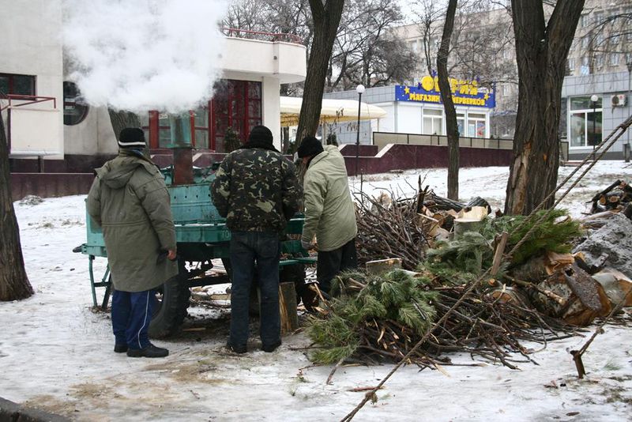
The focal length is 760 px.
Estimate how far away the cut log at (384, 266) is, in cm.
737.5
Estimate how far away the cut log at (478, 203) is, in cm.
1084.4
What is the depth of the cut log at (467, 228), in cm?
797.3
